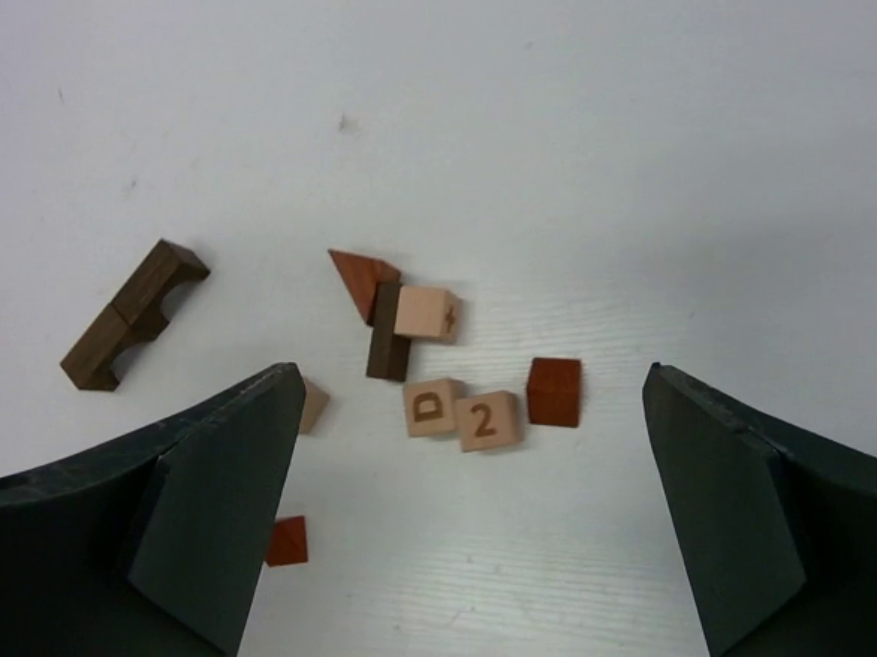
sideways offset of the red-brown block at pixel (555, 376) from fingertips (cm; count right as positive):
+4.9
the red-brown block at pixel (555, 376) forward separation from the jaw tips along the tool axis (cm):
10.6
